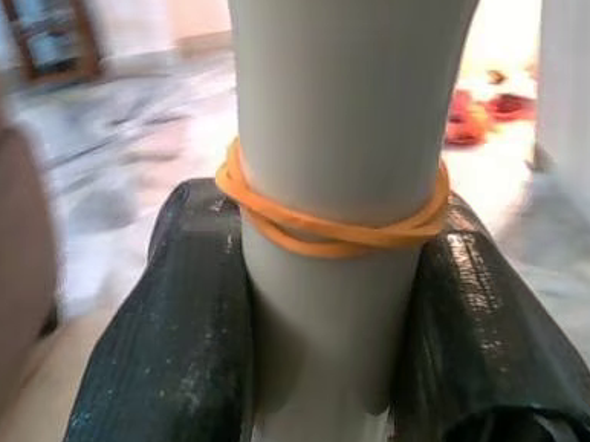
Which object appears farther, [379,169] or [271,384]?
[271,384]

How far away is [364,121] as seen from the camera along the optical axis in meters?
0.058

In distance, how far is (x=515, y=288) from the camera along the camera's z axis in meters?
0.072

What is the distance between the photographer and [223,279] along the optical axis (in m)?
0.068

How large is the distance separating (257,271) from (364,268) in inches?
0.46

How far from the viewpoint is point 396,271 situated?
0.221 feet

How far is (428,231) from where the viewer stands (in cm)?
6.5

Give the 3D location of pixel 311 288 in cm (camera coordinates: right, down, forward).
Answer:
(0.2, 0.7, 6.7)

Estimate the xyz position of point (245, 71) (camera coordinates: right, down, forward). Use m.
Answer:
(-0.005, -0.014, 0.059)

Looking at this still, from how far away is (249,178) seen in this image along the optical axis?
6.3cm

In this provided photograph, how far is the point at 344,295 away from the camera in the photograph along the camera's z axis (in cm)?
6.7

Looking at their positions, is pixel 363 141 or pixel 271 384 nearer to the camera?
pixel 363 141

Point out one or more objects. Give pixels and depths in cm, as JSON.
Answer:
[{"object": "cream broom handle", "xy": [340, 184], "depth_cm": 6.0}]

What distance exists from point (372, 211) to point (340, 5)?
21mm

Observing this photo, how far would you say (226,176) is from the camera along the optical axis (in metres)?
0.066

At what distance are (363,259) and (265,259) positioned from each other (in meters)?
0.010

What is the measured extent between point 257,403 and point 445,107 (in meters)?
0.046
